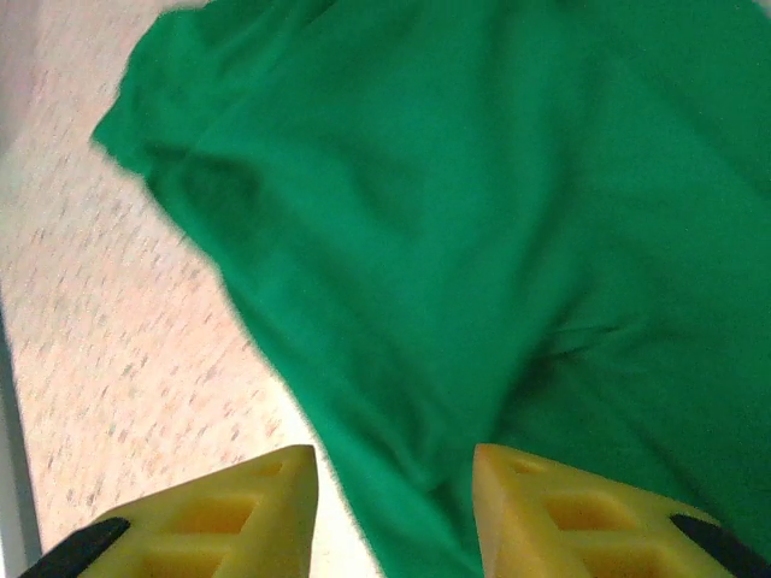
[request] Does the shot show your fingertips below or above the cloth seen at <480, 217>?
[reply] below
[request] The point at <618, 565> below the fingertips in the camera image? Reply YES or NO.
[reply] YES
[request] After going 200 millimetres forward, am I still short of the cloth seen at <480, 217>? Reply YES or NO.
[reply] NO
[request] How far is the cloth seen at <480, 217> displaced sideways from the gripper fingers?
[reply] right: 2.9 centimetres
